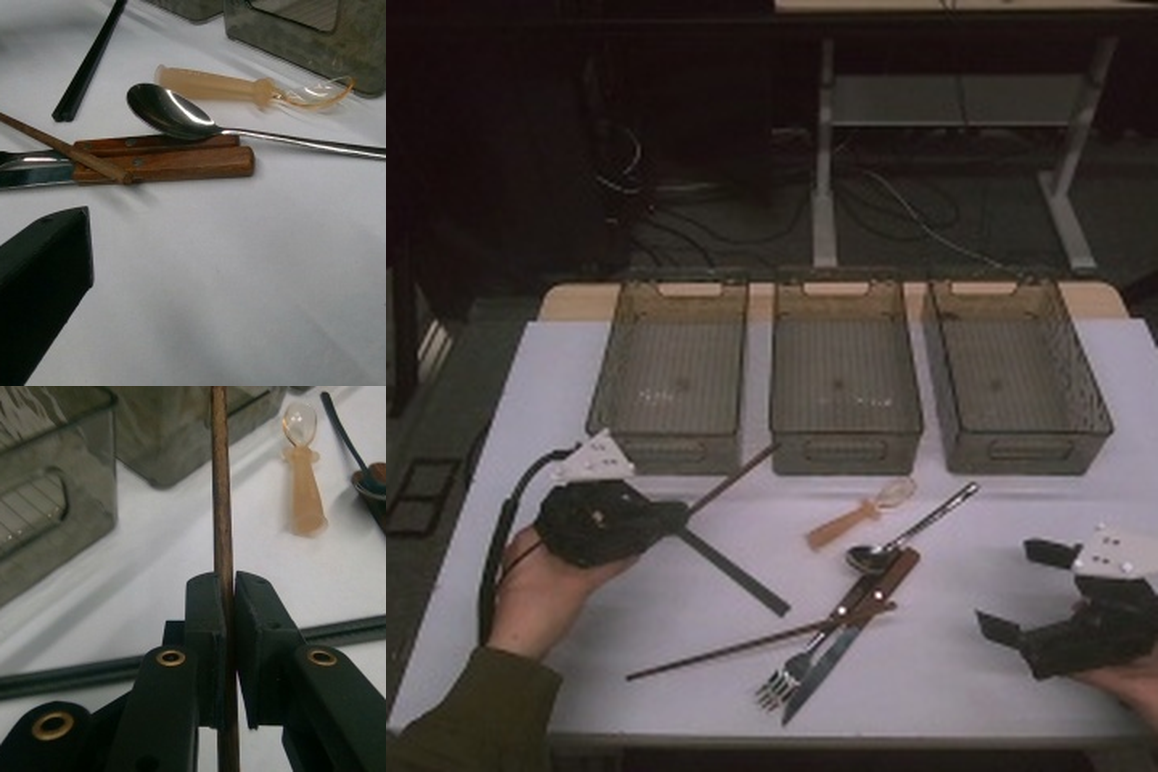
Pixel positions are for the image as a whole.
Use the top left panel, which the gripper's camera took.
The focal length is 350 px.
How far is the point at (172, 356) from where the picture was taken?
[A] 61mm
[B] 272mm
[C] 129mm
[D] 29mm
[C]
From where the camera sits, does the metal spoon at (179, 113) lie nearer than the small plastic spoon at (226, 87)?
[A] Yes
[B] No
[A]
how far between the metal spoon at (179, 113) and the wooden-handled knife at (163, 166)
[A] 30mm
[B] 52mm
[A]
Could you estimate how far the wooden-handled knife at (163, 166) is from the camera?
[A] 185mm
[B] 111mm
[A]
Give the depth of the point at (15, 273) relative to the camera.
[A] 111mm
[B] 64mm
[B]
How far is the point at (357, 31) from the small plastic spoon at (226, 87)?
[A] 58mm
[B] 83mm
[B]
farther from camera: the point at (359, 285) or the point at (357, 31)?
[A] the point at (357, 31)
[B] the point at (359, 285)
[A]
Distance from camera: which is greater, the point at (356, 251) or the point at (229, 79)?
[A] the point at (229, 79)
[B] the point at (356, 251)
[A]
